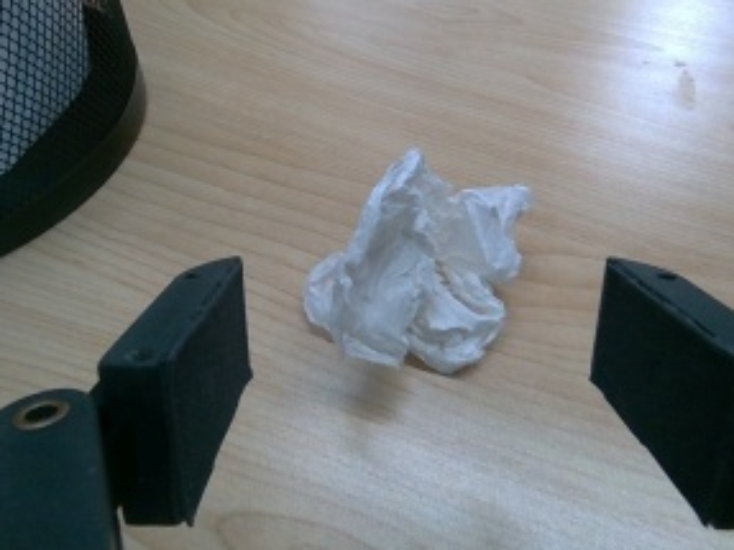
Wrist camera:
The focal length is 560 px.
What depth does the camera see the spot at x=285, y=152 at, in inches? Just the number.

9.2

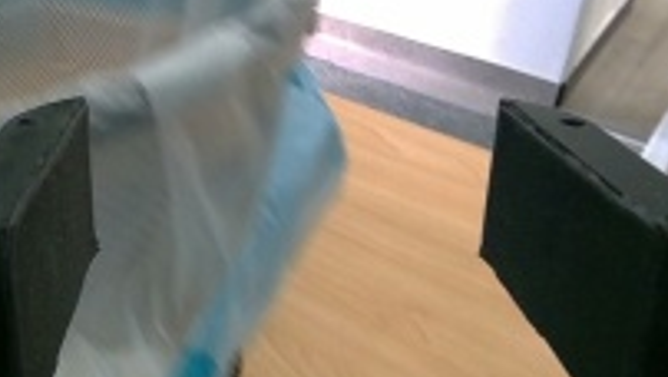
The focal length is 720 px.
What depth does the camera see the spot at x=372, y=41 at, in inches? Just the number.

78.8

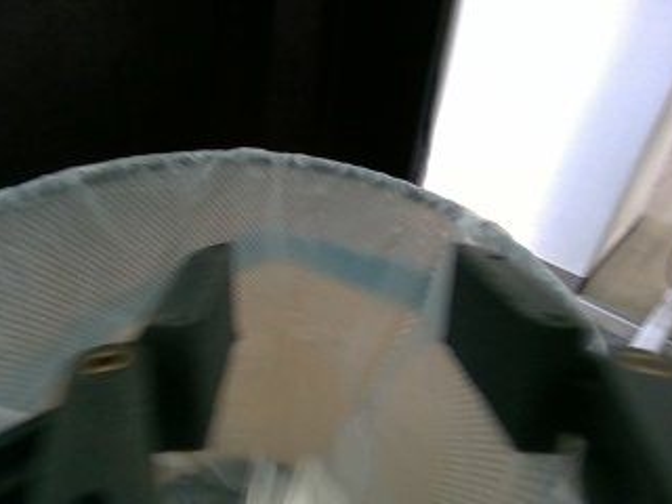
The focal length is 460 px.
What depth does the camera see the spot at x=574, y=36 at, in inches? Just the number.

56.1

